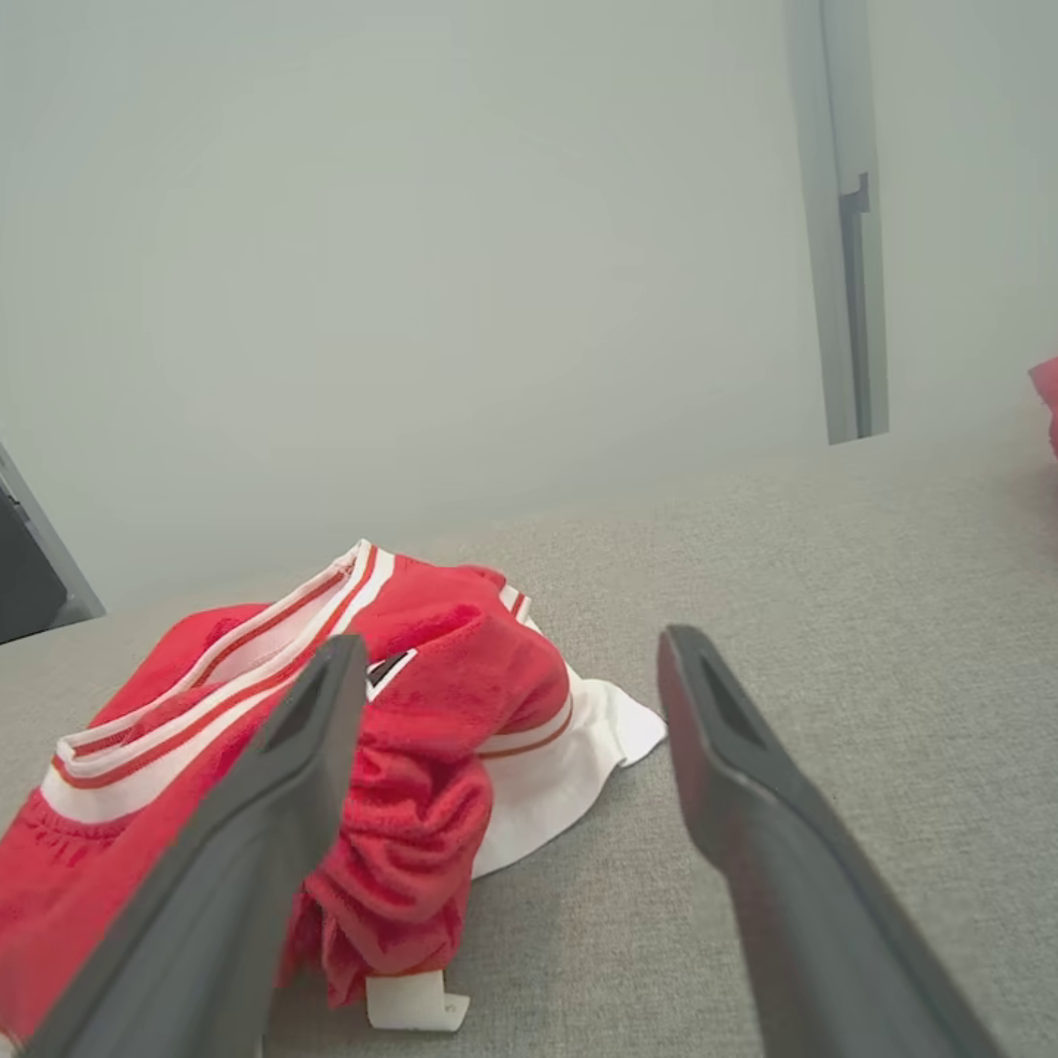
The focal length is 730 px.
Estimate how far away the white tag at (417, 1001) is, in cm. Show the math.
Actual size ≈ 3.0 cm
Edges: (366, 1001), (469, 1001)
Size in pixels = 469 - 366 = 103 px
Distance from the camera = focal length × actual size / size in pixels = 730 × 3.0 / 103 = 21.3 cm
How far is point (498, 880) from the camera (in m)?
0.243
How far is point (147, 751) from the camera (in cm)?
19.6
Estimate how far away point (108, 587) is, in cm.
96.5
